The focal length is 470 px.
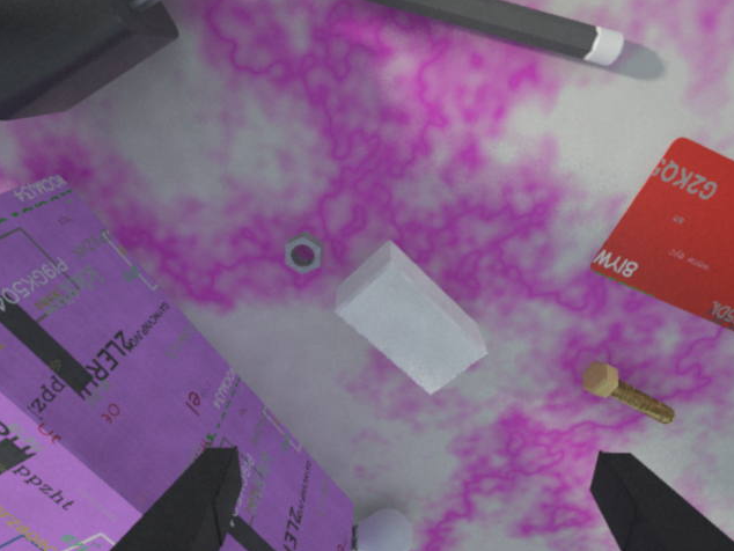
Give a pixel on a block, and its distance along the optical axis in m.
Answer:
[409, 318], 0.165 m

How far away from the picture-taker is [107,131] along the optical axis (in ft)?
0.534

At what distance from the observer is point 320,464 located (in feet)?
0.738

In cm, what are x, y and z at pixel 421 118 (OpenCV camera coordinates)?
(1.8, -5.3, 15.9)

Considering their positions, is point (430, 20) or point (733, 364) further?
point (733, 364)

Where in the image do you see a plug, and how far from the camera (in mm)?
(71, 49), 119 mm

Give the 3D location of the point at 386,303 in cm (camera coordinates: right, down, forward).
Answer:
(0.7, 1.0, 16.2)

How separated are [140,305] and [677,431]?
0.233 m

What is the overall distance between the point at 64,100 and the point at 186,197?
46mm

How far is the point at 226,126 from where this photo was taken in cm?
16.1

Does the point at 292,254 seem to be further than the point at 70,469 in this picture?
Yes

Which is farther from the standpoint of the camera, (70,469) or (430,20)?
(430,20)

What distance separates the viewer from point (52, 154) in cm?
16.7

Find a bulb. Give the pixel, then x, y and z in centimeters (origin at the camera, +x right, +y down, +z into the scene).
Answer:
(382,533), at (0.7, 11.9, 21.8)

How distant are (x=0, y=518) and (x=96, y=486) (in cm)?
3.3

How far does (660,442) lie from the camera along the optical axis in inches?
8.43

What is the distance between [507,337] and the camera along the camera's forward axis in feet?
0.633

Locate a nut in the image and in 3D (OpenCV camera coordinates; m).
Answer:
(299, 262), at (-0.025, -0.005, 0.177)

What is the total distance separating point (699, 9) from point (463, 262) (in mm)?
106

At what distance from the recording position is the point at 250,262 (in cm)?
18.2

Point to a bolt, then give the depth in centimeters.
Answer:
(609, 384), 18.6 centimeters

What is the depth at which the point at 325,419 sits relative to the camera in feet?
0.700

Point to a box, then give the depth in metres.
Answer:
(125, 399), 0.146 metres
